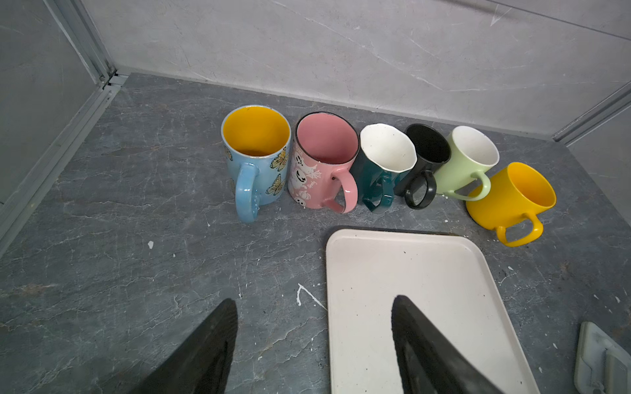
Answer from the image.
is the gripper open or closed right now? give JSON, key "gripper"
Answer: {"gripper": "open"}
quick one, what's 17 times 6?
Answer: 102
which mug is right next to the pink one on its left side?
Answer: the light blue butterfly mug
Distance of the blue butterfly mug seen at (256, 170) from the lens? In mm, please.
Answer: Somewhere near 258 mm.
Pick the nearer of the spot at pixel (435, 92) and the spot at pixel (457, 291).
Answer: Should be the spot at pixel (457, 291).
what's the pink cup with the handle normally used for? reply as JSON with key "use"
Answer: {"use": "drinking hot beverages"}
Compared to the dark table seen at (136, 239), how much farther from the lens is the yellow mug seen at (512, 201)? In mm, please.
Answer: by 57 mm
Let me check the distance from the spot at pixel (509, 174) to the spot at pixel (435, 92). In mm, please.
Answer: About 254 mm.
